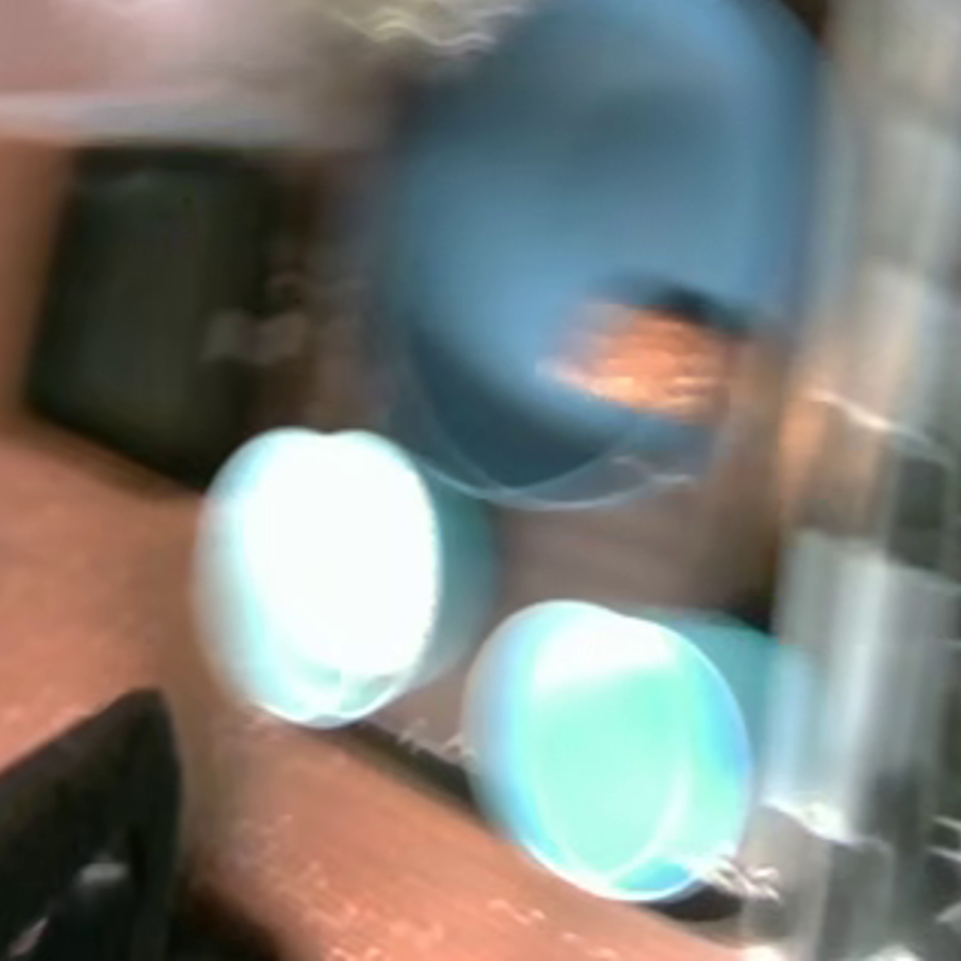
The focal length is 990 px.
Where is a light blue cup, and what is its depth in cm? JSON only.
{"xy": [615, 704], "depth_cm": 30.7}
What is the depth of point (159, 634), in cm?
57.1
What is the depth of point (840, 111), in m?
0.350
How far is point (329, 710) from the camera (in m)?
0.421
